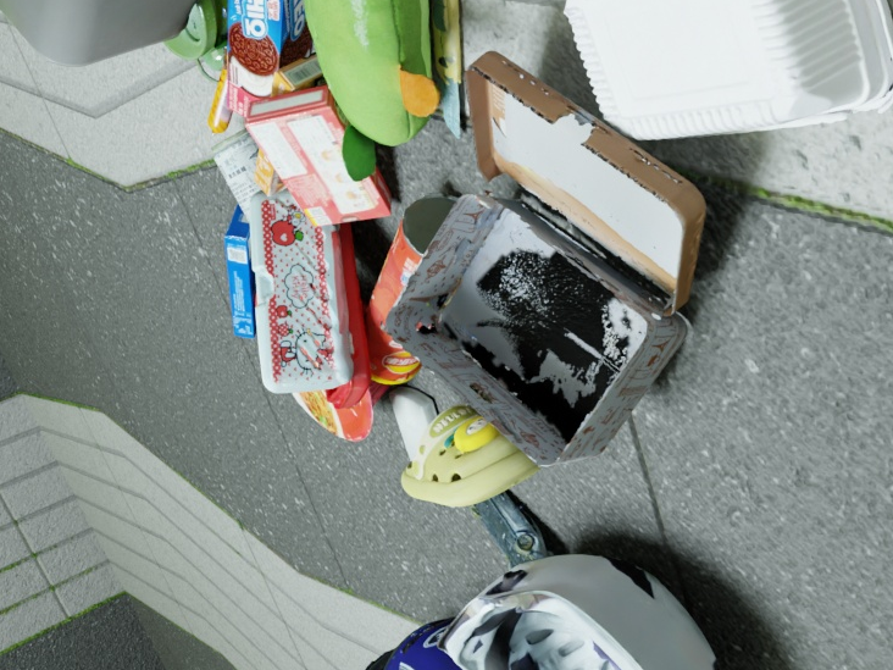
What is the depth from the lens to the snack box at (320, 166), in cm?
94.2
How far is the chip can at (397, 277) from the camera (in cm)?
97.9
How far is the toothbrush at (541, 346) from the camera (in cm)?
93.9
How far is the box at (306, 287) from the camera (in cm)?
102.4
